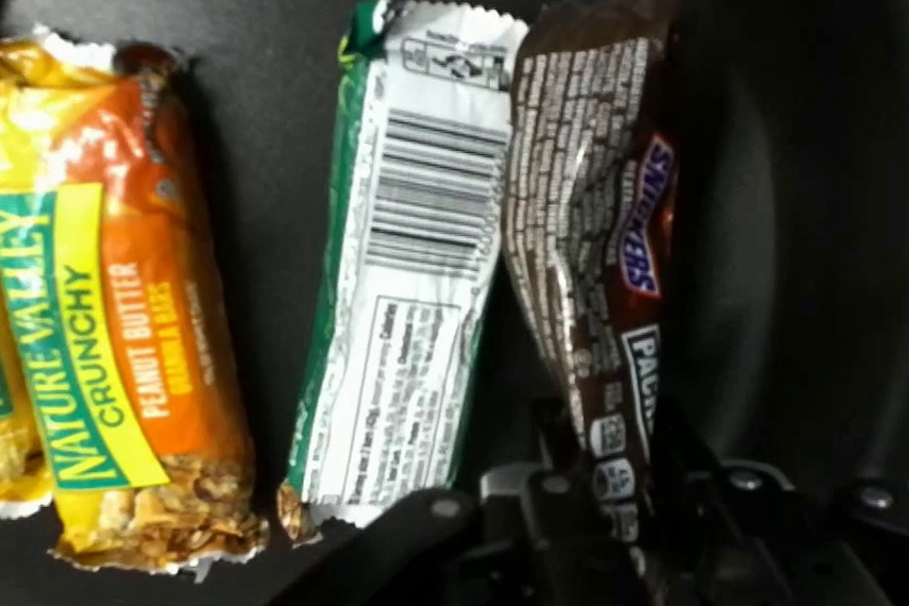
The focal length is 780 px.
Operator: Give me the longest visible dimension of the wrapper at (88, 182).
Robot: about 11.9 centimeters
Operator: Tell me how far into the scene the wrapper at (88, 182) sits, measured from the camera.
Robot: about 15.4 centimeters
